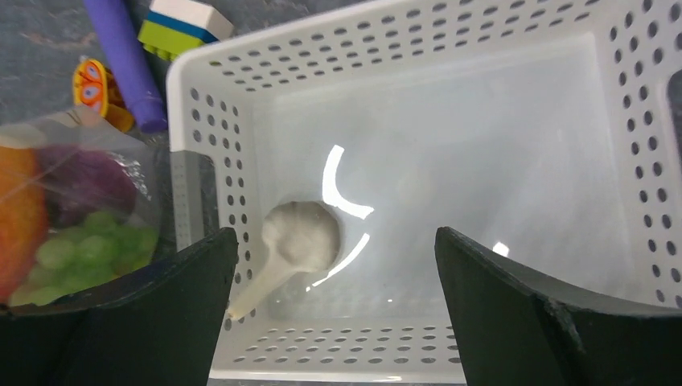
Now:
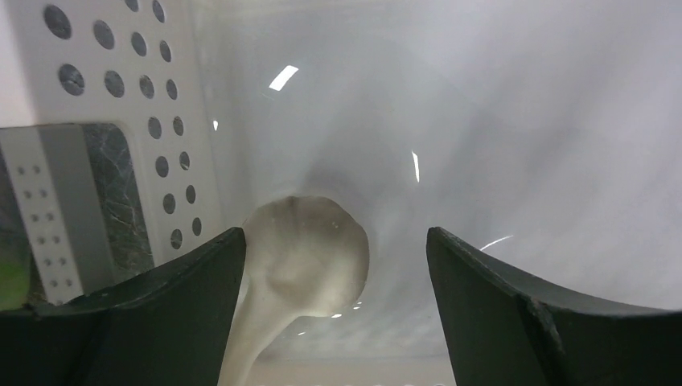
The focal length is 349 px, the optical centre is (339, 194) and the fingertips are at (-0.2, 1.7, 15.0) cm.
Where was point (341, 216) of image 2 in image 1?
[321, 211]
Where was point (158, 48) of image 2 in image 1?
[233, 127]
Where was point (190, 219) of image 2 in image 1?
[240, 213]
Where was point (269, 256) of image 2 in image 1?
[277, 233]
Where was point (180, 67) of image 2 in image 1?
[243, 136]
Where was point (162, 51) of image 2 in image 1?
[235, 128]
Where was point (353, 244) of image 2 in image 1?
[328, 228]
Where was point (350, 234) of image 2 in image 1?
[326, 222]
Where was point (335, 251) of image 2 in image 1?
[317, 232]
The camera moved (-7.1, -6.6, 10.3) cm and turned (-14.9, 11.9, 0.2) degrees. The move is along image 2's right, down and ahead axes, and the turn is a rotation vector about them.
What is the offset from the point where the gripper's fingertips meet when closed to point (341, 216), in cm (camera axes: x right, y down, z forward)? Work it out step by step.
In image 1: (321, 211)
Lens distortion: small
With the camera's turn undone = (321, 211) rotated by (14.9, -11.9, -0.2) degrees = (245, 118)
Disparity in y = 118 - 216 = -98 px
Pixels from centre = 118 - 194 = -76 px
Depth = (focal length * move down - pixels from centre * move ahead) / disparity = (349 * (-6.6) - (-76) * 10.3) / (-98) = (-2303.4 - (-782.8)) / (-98) = -1520.6 / (-98) = 15.5 cm
Right of the camera = (x - centre x) * depth / focal length = (341 - 339) * 15.5 / 349 = 0.1 cm
Down from the camera = (y - centre y) * depth / focal length = (216 - 194) * 15.5 / 349 = 1.0 cm
From the fingertips = (right, down, depth) - fingertips = (0.1, 1.0, 15.5) - (-0.2, 1.7, 15.0) = (0.3, -0.7, 0.5) cm
Would closing now pinch that exact spot? maybe
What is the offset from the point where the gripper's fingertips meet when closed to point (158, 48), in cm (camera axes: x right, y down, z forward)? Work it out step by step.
In image 1: (233, 127)
Lens distortion: small
With the camera's turn undone = (233, 127) rotated by (14.9, -11.9, -0.2) degrees = (131, 14)
Disparity in y = 14 - 48 = -34 px
Pixels from centre = 14 - 194 = -180 px
Depth = (focal length * move down - pixels from centre * move ahead) / disparity = (349 * (-6.6) - (-180) * 10.3) / (-34) = (-2303.4 - (-1854)) / (-34) = -449.4 / (-34) = 13.2 cm
Right of the camera = (x - centre x) * depth / focal length = (158 - 339) * 13.2 / 349 = -6.8 cm
Down from the camera = (y - centre y) * depth / focal length = (48 - 194) * 13.2 / 349 = -5.5 cm
From the fingertips = (right, down, depth) - fingertips = (-6.8, -5.5, 13.2) - (-0.2, 1.7, 15.0) = (-6.6, -7.2, -1.8) cm
Would closing now pinch that exact spot? no
